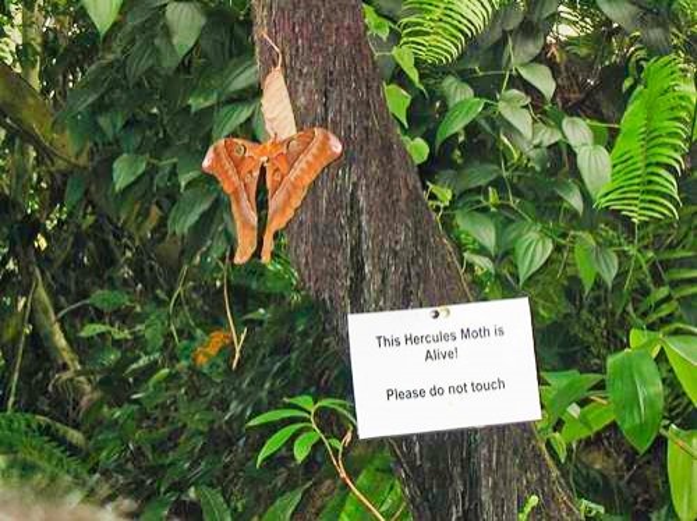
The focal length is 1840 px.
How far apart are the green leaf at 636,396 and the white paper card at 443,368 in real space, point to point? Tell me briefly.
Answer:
Best guess: 0.31 metres.
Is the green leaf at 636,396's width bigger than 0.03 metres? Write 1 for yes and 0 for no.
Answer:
1
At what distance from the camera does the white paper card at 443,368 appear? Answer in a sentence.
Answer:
The white paper card at 443,368 sits about 2.06 metres away.
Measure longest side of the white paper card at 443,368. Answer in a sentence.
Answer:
I'd put the white paper card at 443,368 at 0.20 metres.
